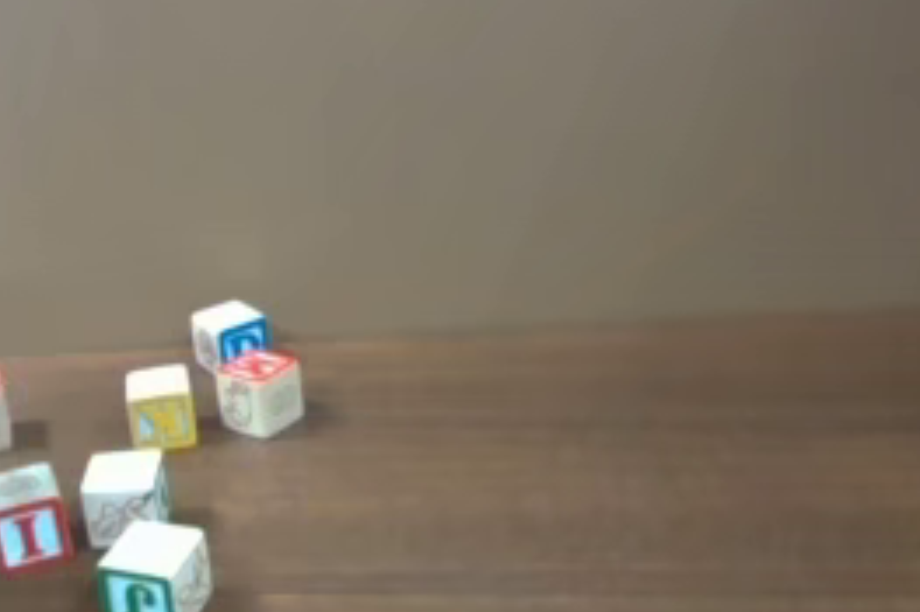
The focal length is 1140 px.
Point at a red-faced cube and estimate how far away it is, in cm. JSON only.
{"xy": [33, 540], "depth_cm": 45.9}
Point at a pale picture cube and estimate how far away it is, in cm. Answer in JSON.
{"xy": [155, 575], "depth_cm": 39.9}
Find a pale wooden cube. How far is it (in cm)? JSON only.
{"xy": [257, 382], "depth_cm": 53.2}
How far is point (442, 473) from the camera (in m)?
0.494
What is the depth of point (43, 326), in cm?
65.5
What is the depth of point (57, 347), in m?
0.659
